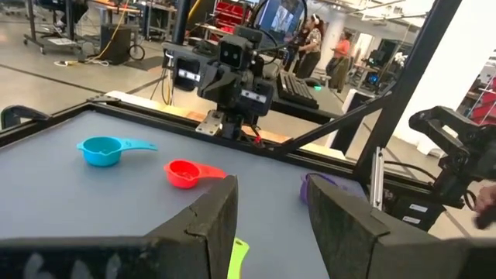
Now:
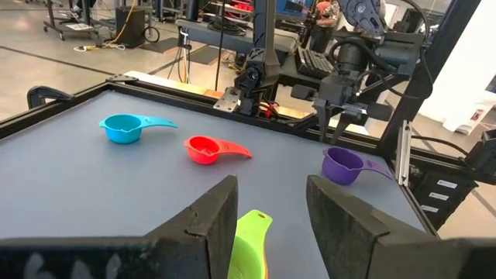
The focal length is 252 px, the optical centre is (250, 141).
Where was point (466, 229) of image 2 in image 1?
hidden
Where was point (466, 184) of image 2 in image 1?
[435, 208]
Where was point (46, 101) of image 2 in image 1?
[22, 120]
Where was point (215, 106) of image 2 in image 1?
[197, 129]
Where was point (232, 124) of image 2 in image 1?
[213, 148]
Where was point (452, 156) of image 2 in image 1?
[422, 181]
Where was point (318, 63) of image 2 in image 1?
[298, 89]
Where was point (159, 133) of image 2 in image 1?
[139, 156]
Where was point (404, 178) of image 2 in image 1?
[378, 203]
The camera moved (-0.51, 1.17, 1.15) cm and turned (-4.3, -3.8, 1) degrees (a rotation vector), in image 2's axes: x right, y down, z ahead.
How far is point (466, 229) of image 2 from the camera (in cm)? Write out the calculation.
Same point in image 1: hidden, so can't triangulate
Depth by eye ≈ 172.9 cm
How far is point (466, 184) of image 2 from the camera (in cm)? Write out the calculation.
Same point in image 1: (435, 208)
Lens distortion: small
Corrected for the turn = (435, 208) rotated by (4.3, 3.8, -1) degrees = (460, 188)
Disparity in x = 460 - 466 = -6 px, too small to triangulate
Depth by eye ≈ 61.1 cm
